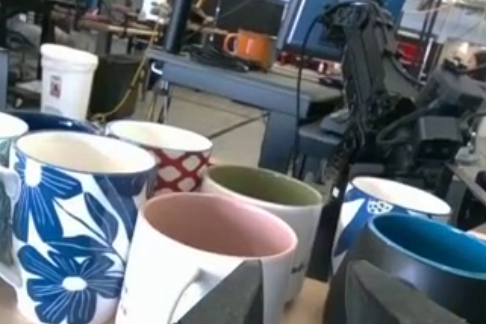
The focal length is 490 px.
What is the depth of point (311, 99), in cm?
107.5
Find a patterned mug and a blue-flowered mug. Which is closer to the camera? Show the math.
Patterned mug: at (177, 146), depth: about 36.2 cm
Blue-flowered mug: at (77, 180), depth: about 25.6 cm
Compare the depths: 25.6 < 36.2
Closer: blue-flowered mug
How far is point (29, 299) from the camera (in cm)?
28.7
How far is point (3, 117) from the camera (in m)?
0.327
